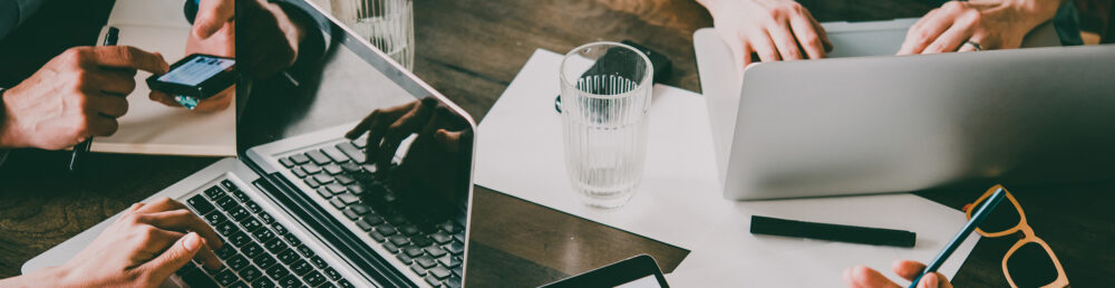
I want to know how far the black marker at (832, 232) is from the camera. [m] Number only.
0.691
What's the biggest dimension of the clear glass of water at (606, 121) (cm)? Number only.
12.9
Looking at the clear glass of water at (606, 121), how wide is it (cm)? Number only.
6.6
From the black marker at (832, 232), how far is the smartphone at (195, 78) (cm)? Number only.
55.5
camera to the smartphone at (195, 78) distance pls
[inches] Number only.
30.9
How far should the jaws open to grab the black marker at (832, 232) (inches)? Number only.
0.5
